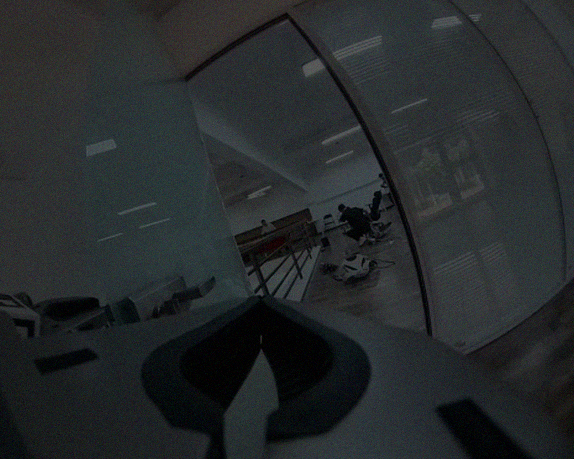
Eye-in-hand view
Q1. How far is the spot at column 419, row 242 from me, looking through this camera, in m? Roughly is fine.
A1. 0.8

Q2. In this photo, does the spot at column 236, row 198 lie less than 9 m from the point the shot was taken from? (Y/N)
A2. Y

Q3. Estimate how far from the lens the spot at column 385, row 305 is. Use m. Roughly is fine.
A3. 1.7

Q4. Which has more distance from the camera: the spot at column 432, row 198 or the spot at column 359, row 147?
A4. spot at column 359, row 147

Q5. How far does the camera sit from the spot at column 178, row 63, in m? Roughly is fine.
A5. 0.9

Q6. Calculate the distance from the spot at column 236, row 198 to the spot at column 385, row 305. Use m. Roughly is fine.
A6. 3.1

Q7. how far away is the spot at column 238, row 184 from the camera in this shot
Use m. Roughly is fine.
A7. 3.5

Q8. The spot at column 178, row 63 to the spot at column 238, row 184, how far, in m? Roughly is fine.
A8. 2.6

